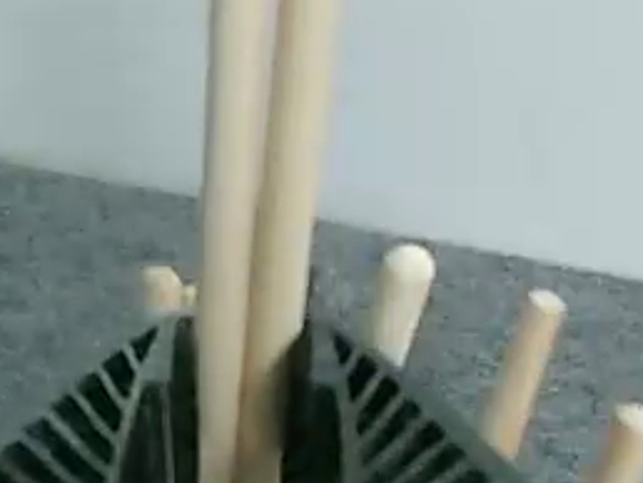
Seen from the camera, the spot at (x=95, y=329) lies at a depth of 39.2 centimetres.
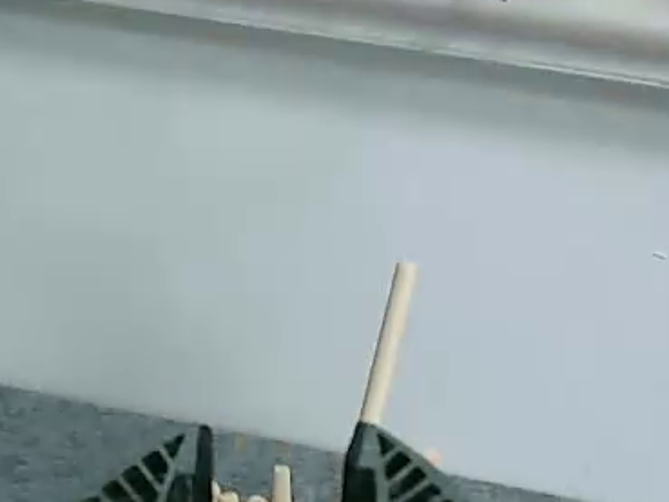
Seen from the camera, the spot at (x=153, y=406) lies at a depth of 49.6 centimetres.
